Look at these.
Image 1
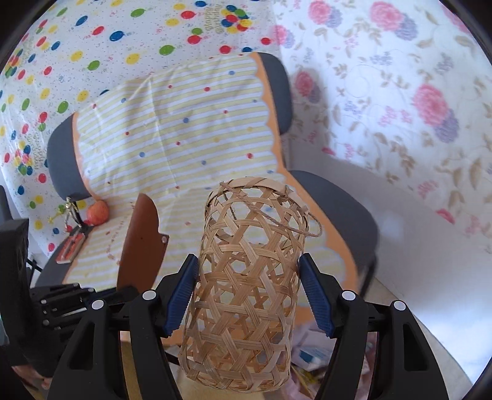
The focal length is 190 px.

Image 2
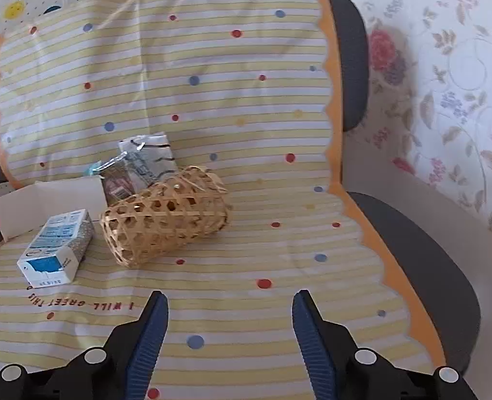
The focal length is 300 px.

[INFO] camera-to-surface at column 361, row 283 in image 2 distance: 29.2 centimetres
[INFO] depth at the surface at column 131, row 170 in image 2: 40.5 centimetres
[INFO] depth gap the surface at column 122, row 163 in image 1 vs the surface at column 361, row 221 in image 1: 11.6 centimetres
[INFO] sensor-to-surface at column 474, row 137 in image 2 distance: 44.9 centimetres
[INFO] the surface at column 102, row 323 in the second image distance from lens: 23.7 centimetres
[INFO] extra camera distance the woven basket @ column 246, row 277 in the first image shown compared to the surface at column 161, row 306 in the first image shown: 3.4 centimetres
